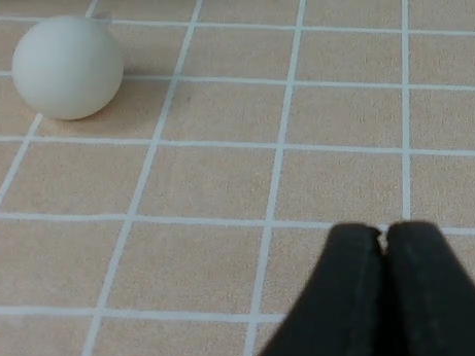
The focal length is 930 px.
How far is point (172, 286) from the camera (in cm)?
30.1
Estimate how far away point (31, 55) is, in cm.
34.3
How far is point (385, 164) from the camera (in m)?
0.349
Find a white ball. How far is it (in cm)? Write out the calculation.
Pixel: (69, 55)
Edge pixels: (12, 68), (123, 68)
Span in the image = 123 - 12 = 111 px
Physical span ≈ 3.9 cm
Depth = focal length × physical span / span in the image = 930 × 3.9 / 111 = 32.7 cm
